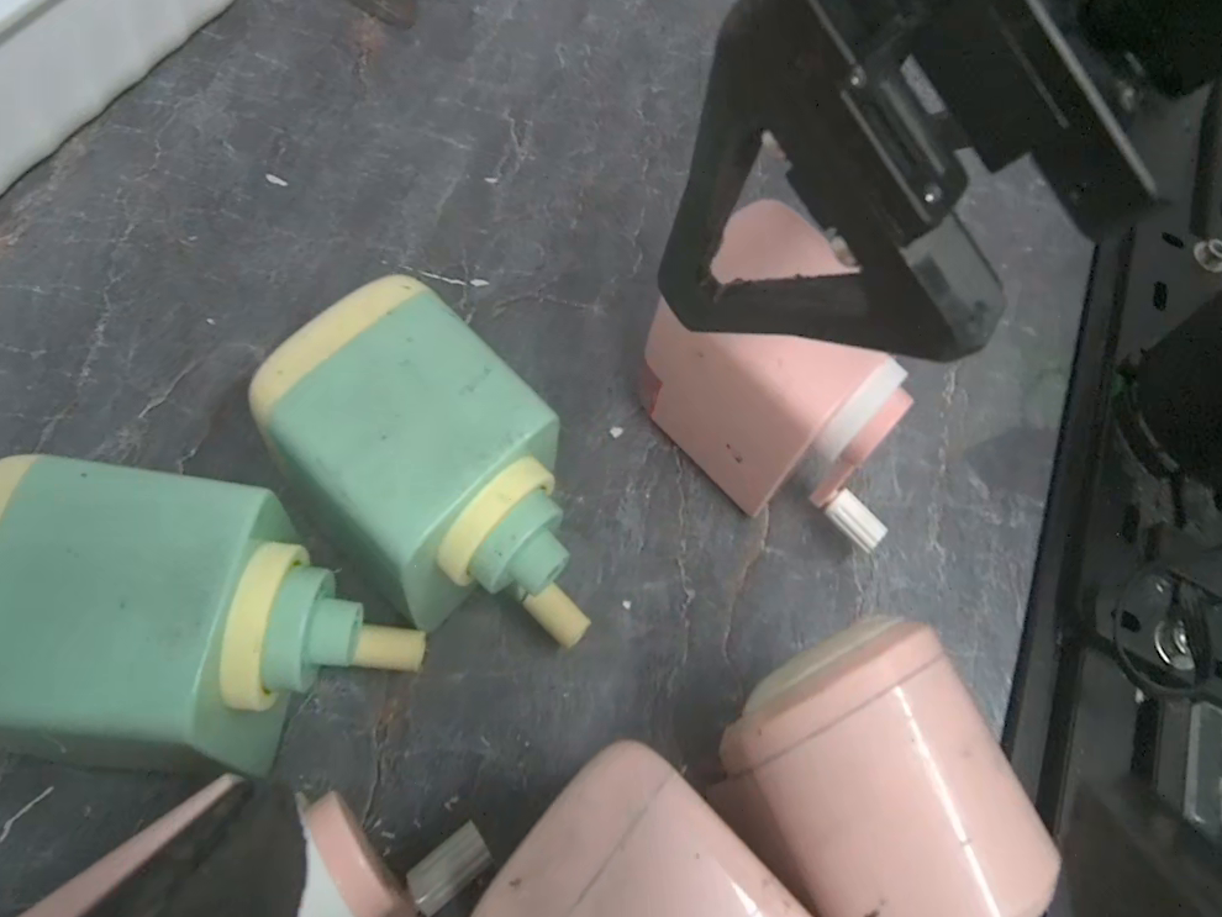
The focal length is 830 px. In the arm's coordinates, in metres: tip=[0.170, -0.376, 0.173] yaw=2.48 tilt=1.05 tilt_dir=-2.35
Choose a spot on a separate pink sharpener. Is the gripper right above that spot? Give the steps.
Separate pink sharpener: at (773, 410)
Going straight down, the gripper lands at: (595, 855)
Error right in the picture: about 0.048 m
Error up in the picture: about 0.107 m
Picture right, in the arm's axes = (cos(yaw), sin(yaw)) = (cos(2.48), sin(2.48)) = (-0.789, 0.614)
Picture up, in the arm's axes = (-sin(yaw), cos(yaw)) = (-0.614, -0.789)
Move = error right * picture right + error up * picture up = 0.048 * (-0.789, 0.614) + 0.107 * (-0.614, -0.789) = (-0.104, -0.055) m
New position = tip + move = (0.170, -0.376) + (-0.104, -0.055) = (0.066, -0.431) m
Length of the move = sqrt((-0.104)^2 + (-0.055)^2) = 0.118 m
Lined up (within 0.02 m)? 0.118 >= 0.02, so no
